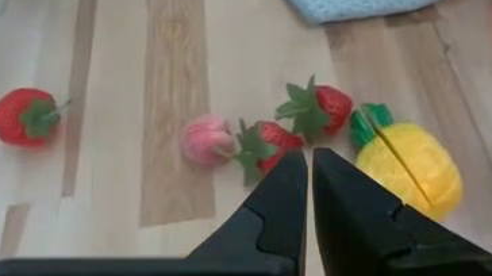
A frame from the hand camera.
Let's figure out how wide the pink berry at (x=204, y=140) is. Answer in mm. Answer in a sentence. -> The estimated width of the pink berry at (x=204, y=140) is 31 millimetres.
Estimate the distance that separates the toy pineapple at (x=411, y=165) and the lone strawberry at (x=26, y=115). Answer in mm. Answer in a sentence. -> The 3D distance between the toy pineapple at (x=411, y=165) and the lone strawberry at (x=26, y=115) comes to 231 millimetres.
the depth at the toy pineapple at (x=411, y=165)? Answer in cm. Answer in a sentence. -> Seen from the camera, the toy pineapple at (x=411, y=165) lies at a depth of 21.6 centimetres.
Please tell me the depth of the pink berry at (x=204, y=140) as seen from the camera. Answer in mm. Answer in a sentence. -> The z-distance from the camera to the pink berry at (x=204, y=140) is 259 millimetres.
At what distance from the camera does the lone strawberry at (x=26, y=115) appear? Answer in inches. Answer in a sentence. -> The lone strawberry at (x=26, y=115) has a depth from the camera of 10.8 inches.
